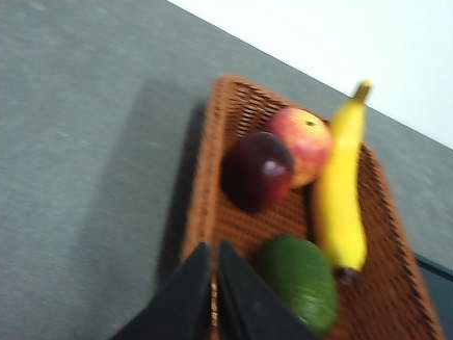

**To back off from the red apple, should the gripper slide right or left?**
left

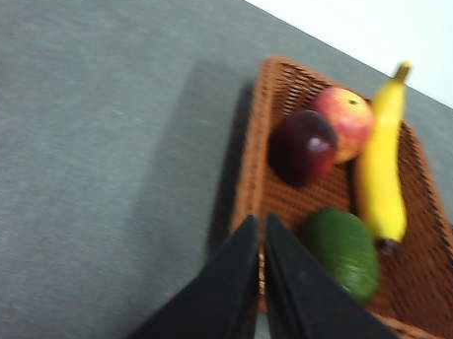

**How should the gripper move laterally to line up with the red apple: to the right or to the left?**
right

